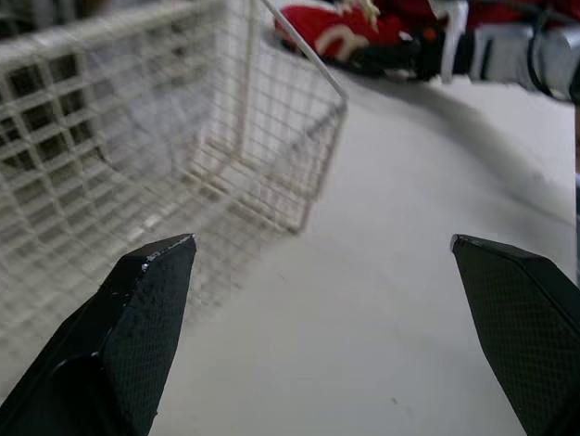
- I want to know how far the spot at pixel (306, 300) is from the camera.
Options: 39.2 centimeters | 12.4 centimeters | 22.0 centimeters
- 22.0 centimeters
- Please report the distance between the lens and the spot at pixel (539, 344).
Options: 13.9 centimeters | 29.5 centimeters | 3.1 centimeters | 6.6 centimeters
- 6.6 centimeters
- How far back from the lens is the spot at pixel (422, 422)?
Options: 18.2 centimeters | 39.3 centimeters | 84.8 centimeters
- 18.2 centimeters
